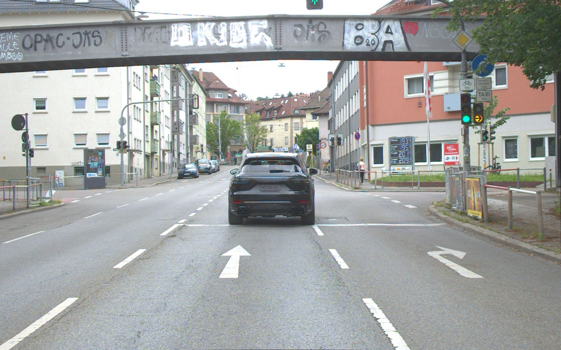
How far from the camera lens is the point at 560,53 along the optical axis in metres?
21.7

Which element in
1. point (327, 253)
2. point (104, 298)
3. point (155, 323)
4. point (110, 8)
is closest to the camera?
point (155, 323)

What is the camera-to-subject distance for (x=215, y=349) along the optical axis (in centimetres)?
801

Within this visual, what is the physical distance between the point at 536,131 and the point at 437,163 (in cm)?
834

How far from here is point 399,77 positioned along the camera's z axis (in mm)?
63636

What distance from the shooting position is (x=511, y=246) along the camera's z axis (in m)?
17.7

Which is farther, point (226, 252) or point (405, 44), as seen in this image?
point (405, 44)

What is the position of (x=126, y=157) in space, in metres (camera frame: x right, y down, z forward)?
(-11.12, -1.02, 72.98)

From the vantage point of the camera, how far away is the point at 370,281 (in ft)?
41.1

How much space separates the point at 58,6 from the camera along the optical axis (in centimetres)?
7272

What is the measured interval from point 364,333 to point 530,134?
4975cm

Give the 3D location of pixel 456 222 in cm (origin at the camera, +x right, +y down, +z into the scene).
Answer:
(413, 119, 2326)

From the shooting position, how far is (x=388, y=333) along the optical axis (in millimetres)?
8819

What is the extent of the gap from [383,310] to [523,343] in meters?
2.03

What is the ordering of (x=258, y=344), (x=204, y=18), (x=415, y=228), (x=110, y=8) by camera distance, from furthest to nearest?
(x=110, y=8), (x=204, y=18), (x=415, y=228), (x=258, y=344)

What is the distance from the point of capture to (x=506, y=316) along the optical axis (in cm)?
986

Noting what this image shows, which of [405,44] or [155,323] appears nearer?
[155,323]

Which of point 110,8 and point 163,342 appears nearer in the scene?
point 163,342

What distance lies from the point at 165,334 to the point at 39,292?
3.40m

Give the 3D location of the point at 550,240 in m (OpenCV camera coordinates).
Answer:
(4.60, 1.17, 16.95)

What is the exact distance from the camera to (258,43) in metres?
32.5

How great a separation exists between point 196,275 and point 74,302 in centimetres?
278

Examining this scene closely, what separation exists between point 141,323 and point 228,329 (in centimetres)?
89
